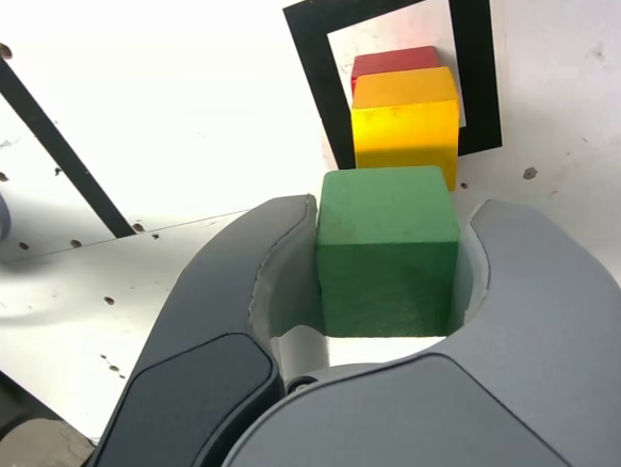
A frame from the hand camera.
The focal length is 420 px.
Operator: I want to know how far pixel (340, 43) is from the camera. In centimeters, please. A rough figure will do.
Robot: 22
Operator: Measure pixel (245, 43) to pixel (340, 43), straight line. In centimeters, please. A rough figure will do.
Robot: 5
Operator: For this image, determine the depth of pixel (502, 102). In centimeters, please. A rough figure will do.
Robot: 23
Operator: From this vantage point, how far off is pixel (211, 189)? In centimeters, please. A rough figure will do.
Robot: 29
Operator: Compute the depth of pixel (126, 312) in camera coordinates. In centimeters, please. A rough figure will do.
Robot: 39
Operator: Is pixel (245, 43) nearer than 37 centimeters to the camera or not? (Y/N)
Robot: Y
